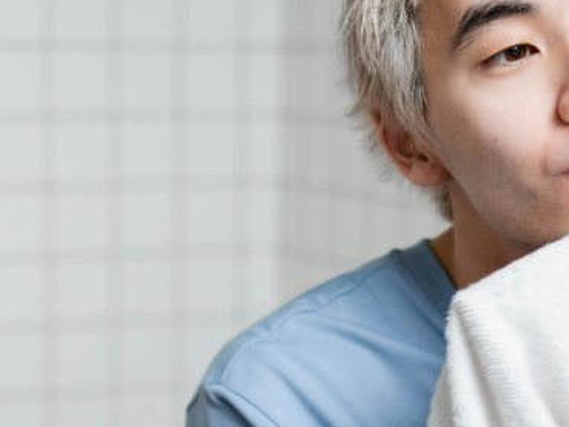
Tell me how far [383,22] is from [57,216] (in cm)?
152

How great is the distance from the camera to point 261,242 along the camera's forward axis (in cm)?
255

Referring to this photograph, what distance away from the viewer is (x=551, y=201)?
0.82m

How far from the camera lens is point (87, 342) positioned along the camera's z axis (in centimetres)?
239

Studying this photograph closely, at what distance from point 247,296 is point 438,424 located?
1.83m

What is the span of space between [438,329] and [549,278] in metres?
0.24

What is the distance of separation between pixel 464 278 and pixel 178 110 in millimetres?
1549

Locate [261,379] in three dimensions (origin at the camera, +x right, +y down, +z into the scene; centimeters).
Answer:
(-2, 11, 88)

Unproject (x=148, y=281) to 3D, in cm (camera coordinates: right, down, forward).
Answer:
(-25, 13, 244)

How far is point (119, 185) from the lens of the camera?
7.90ft

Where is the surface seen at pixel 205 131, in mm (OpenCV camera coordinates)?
(-147, -150, 2485)

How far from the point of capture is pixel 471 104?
84 cm

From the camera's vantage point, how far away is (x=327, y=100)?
2392 millimetres

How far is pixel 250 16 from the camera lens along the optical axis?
2502 millimetres

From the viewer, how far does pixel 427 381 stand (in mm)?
926

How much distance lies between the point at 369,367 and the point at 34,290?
150cm

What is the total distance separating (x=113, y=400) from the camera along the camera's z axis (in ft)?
7.95

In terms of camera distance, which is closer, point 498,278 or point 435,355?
point 498,278

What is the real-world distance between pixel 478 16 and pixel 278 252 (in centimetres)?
175
